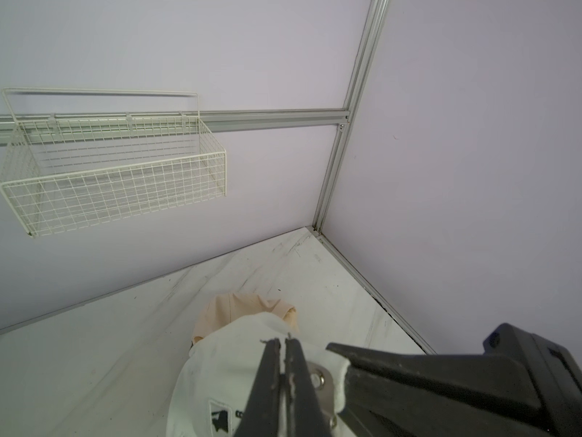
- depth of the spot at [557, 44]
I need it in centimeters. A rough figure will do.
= 39
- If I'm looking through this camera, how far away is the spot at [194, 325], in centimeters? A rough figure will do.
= 57
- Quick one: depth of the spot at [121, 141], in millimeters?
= 435
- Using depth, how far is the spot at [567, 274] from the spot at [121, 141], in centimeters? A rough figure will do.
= 83
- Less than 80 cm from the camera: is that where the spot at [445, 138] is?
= yes
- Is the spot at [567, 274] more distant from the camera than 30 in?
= no
